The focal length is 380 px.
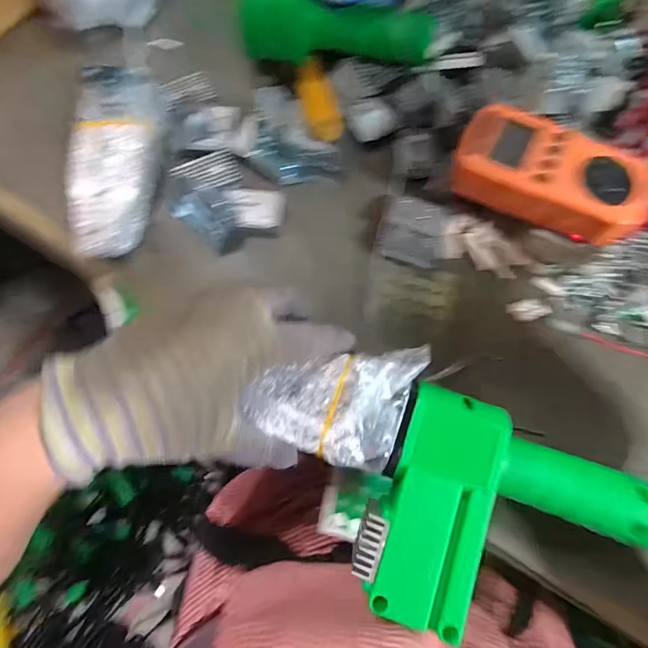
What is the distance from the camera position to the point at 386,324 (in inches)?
11.74

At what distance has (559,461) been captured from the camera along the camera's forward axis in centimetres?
20.5

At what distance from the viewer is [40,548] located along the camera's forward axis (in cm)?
77.4

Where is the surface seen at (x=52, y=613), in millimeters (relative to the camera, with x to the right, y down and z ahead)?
(-568, 605, 794)

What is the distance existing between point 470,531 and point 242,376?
0.139 m

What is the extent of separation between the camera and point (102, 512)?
0.839 m

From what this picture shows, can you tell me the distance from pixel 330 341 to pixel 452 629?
153 millimetres

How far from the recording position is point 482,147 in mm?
279

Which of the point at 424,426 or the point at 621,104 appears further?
the point at 621,104

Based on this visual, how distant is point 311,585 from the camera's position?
0.243 m

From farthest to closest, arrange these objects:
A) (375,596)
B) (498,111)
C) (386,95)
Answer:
1. (386,95)
2. (498,111)
3. (375,596)

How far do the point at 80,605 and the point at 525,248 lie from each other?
1082mm

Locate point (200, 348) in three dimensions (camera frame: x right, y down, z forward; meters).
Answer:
(-0.060, 0.012, 0.185)

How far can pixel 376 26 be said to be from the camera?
289 millimetres

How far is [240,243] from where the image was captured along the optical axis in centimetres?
31.7

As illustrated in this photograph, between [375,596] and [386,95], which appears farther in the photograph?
[386,95]

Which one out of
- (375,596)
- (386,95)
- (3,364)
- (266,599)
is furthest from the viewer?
(3,364)

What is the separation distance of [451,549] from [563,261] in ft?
0.796

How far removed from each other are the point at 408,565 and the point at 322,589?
81mm

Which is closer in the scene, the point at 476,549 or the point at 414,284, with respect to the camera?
the point at 476,549

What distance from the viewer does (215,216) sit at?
31.5 centimetres

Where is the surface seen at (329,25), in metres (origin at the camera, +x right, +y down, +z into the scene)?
(0.004, -0.232, 0.295)

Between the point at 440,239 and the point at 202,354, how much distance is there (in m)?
0.225
